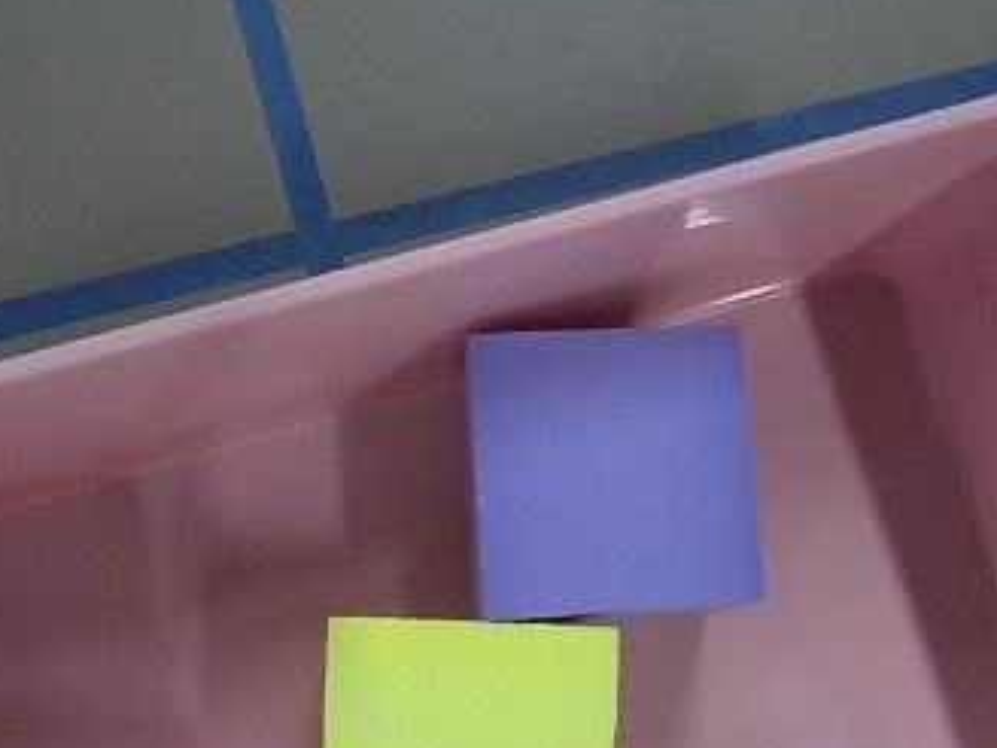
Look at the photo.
<question>For my lab report, what is the width of the purple block seen at (x=612, y=433), in m? Digits only.</question>
<answer>0.059</answer>
<question>From this vantage point, how far off is the purple block seen at (x=612, y=433), in m? Digits only.</question>
<answer>0.301</answer>
